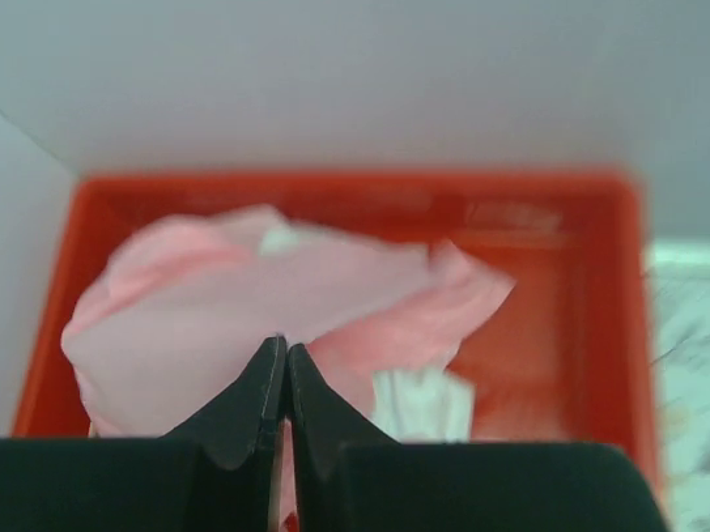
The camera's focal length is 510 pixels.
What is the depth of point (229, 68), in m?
0.287
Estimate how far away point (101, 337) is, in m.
0.377
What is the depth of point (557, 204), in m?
0.355
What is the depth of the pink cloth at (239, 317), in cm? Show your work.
Real size: about 34.1 cm
Endpoints: (63, 334), (507, 292)
Apparent size = sqrt((507 - 63)^2 + (334 - 292)^2) = 446 px
Depth = focal length * real size / apparent size = 510 * 34.1 / 446 = 39.0 cm
